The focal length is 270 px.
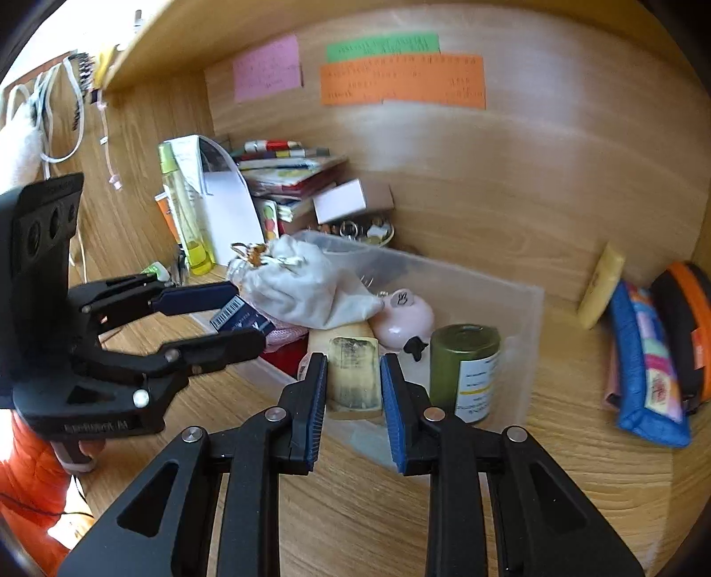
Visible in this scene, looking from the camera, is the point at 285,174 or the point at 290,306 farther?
the point at 285,174

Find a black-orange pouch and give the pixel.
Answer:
[685,324]

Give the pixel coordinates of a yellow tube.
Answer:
(602,284)

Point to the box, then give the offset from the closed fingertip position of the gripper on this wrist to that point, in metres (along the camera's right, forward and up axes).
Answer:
(242,320), offset (-0.066, 0.025, 0.021)

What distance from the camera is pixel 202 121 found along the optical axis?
38.6 centimetres

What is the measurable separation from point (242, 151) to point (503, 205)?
0.38 metres

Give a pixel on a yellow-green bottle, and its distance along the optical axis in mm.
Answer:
(182, 213), 338 mm

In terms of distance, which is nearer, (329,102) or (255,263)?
(255,263)

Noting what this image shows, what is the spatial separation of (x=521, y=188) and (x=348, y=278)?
0.732ft

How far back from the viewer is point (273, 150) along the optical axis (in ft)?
1.11

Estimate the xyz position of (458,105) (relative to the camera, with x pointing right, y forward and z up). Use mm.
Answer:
(117, 229, 205)

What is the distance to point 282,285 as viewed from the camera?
0.18 m

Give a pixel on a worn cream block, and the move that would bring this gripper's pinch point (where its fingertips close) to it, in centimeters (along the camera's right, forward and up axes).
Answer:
(356, 377), offset (0.1, -1.3, 0.0)

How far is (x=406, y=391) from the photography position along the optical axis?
0.09m

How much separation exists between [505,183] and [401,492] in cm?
31.3

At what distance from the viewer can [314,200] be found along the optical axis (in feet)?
1.05

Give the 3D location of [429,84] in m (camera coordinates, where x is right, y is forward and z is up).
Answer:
(0.086, 0.228, 0.232)

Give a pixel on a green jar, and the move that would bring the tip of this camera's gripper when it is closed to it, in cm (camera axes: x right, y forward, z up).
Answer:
(465, 369), offset (5.7, -0.2, -0.2)

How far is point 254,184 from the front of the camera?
0.30 metres

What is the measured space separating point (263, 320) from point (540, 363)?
0.823ft

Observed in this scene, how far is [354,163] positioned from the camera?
0.34 metres

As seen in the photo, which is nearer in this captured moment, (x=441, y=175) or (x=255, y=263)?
(x=255, y=263)

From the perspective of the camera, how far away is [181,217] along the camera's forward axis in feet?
1.12
